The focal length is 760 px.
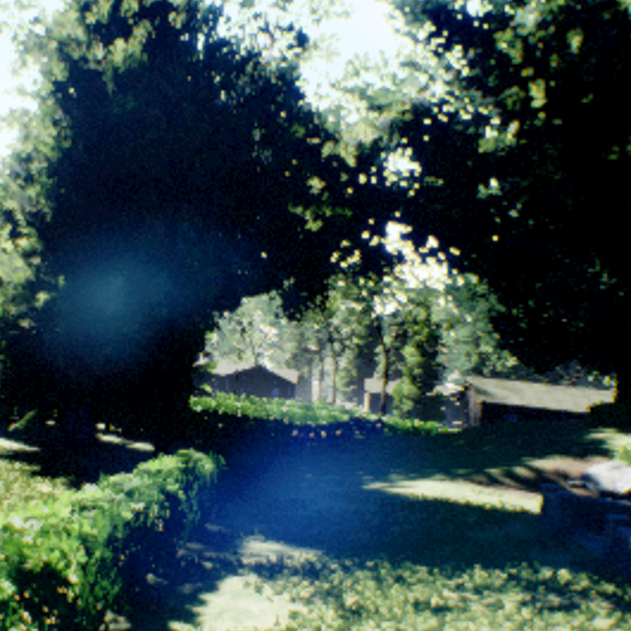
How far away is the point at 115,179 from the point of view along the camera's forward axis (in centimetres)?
2910

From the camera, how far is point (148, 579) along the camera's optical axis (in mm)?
13100

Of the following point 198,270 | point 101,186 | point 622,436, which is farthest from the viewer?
point 622,436

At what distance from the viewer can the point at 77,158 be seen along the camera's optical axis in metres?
29.5

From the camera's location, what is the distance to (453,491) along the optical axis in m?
27.4

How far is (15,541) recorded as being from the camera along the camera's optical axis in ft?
24.8

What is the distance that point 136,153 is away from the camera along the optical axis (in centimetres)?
2808

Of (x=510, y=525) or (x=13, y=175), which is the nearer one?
(x=510, y=525)

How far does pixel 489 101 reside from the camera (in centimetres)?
4714

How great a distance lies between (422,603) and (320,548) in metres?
5.43

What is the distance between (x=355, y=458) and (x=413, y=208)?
55.1 ft

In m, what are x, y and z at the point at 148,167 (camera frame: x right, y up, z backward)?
(-6.65, 5.73, -29.79)

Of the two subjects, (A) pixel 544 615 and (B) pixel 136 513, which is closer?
(A) pixel 544 615

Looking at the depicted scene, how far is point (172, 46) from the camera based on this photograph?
106 feet

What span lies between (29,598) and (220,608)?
4578mm

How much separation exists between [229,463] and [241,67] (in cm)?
1346

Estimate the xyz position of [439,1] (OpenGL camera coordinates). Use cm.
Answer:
(654, 1759, -4676)

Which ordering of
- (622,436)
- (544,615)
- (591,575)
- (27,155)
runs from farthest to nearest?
(27,155) → (622,436) → (591,575) → (544,615)

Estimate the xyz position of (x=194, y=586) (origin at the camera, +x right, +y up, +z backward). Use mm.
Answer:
(-2157, -4789, -12885)

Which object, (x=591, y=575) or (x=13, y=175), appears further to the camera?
(x=13, y=175)

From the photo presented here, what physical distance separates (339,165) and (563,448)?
2392cm

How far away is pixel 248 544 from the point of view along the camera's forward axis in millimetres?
17257

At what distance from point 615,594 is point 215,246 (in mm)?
43278
